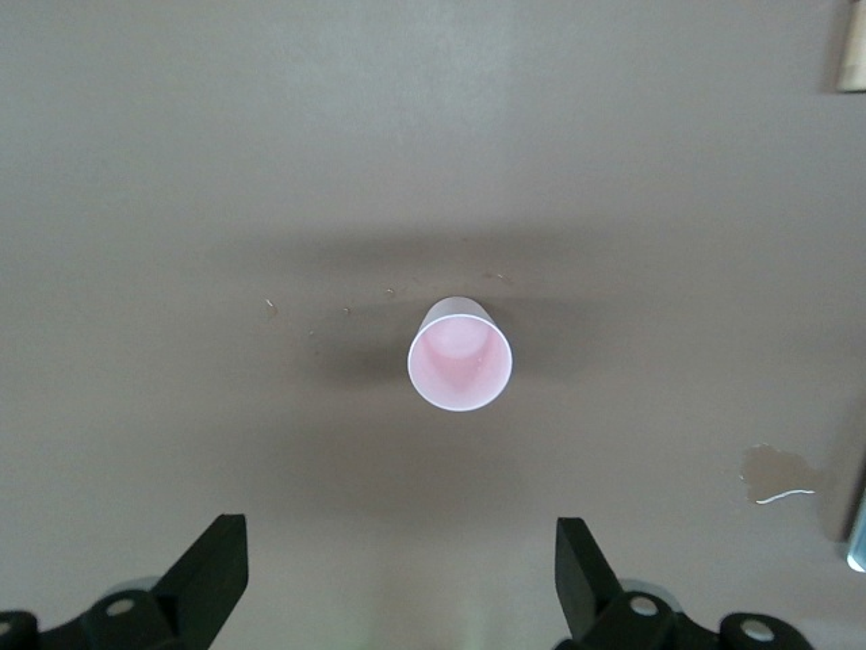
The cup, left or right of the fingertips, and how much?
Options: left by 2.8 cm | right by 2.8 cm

right by 2.8 cm

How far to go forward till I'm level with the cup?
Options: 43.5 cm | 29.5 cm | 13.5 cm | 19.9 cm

29.5 cm

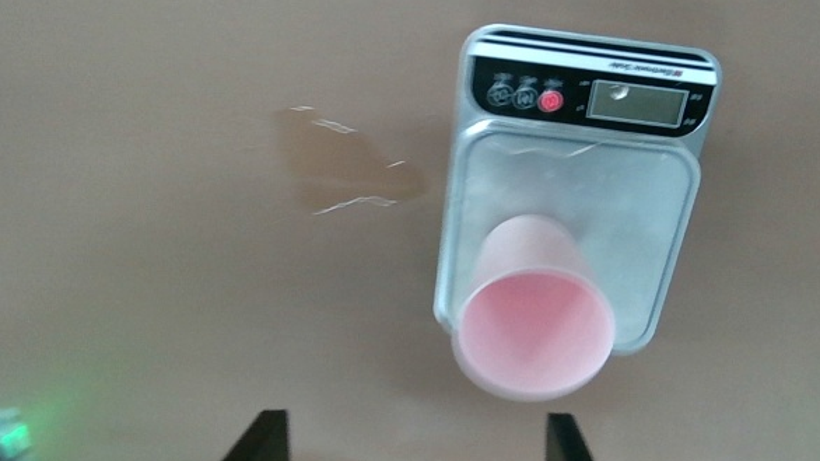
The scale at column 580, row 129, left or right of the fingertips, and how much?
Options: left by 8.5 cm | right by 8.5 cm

right by 8.5 cm

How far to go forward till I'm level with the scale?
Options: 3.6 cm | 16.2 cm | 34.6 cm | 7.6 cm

16.2 cm

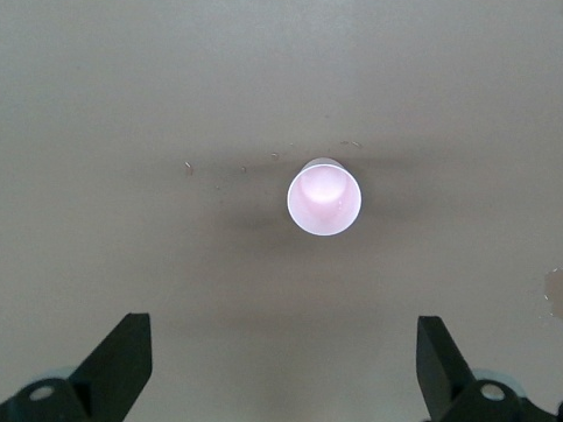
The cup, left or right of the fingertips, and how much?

Right by 2.0 cm.

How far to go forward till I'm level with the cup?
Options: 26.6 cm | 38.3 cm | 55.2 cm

38.3 cm

